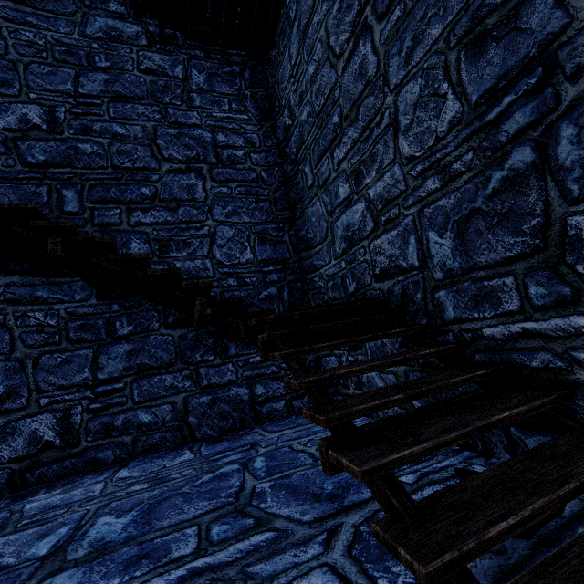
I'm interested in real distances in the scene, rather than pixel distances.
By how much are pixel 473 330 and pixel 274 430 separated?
332 cm

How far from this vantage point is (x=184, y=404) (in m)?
4.78

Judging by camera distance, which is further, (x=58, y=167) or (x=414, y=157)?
(x=58, y=167)

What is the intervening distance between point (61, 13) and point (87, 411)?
723cm

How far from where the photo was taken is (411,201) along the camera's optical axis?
3.15m

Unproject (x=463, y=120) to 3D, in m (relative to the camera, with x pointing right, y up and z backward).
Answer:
(1.48, 1.48, -2.52)

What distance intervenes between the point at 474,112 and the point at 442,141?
0.34 metres

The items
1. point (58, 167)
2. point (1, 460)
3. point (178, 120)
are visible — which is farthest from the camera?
point (178, 120)

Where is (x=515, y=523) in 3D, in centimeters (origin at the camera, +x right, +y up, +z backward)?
(93, -96, -121)

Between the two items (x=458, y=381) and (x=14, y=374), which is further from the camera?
(x=14, y=374)

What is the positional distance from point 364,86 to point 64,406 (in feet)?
19.8

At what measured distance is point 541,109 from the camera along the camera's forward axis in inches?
78.5

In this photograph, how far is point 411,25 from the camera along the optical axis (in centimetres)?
290

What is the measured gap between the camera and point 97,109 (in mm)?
5328

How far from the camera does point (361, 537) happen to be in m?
1.91

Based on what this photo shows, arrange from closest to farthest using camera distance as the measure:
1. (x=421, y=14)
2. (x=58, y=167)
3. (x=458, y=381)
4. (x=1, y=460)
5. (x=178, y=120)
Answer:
(x=458, y=381) → (x=421, y=14) → (x=1, y=460) → (x=58, y=167) → (x=178, y=120)

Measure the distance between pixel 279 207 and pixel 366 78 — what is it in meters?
2.88

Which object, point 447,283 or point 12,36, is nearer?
point 447,283

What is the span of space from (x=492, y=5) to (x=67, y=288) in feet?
19.6

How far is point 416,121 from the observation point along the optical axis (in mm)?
2980

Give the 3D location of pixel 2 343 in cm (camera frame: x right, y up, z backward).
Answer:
(-415, -74, -419)

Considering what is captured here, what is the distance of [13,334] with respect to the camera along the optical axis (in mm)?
4250

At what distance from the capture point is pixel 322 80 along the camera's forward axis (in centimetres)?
458
